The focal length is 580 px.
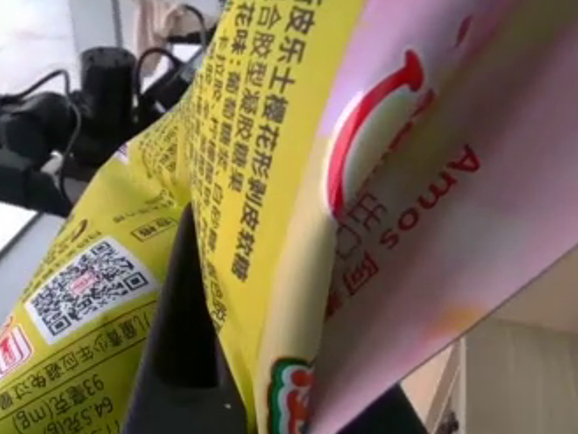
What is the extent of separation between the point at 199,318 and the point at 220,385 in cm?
1.3

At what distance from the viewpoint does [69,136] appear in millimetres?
610

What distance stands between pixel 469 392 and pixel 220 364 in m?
0.783

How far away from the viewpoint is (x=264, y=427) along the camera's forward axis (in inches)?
2.66

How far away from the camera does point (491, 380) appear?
2.726 feet

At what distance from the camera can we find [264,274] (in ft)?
0.226

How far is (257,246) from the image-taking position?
7.0cm

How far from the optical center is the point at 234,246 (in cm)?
7.3

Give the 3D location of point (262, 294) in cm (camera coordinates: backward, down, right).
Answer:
(-6.9, 0.9, -0.3)

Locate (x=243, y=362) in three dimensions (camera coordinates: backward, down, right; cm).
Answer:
(-7.2, 1.8, -0.6)

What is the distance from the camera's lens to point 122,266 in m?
0.105

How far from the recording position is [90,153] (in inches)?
23.97

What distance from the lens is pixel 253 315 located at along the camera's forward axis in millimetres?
70

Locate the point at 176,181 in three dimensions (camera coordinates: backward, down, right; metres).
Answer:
(-0.119, -0.007, -0.024)
